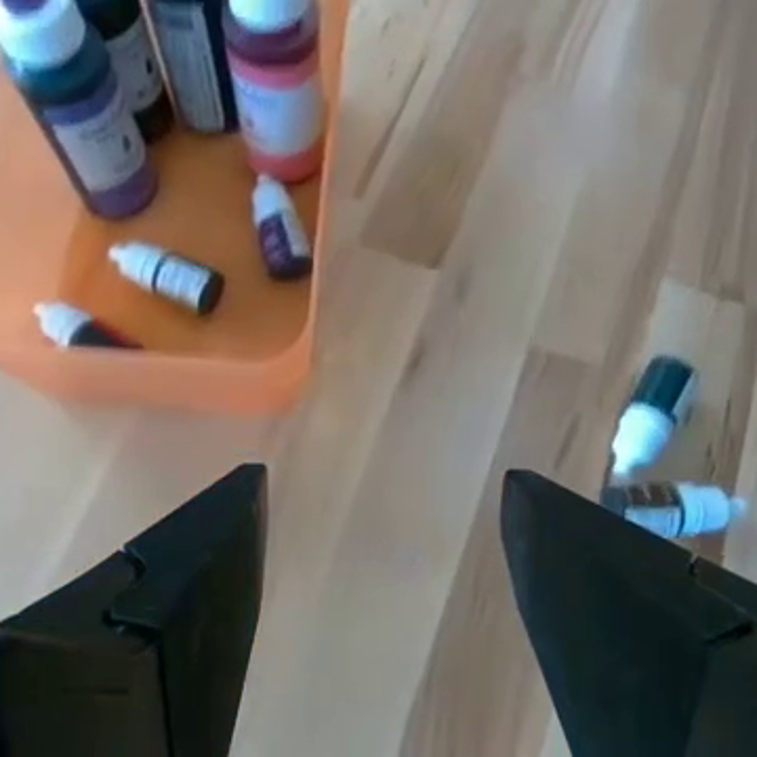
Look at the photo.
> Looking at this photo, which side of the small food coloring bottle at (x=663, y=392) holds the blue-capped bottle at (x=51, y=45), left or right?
Left.
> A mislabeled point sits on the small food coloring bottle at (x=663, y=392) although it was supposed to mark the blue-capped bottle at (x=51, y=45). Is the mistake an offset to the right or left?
Right.
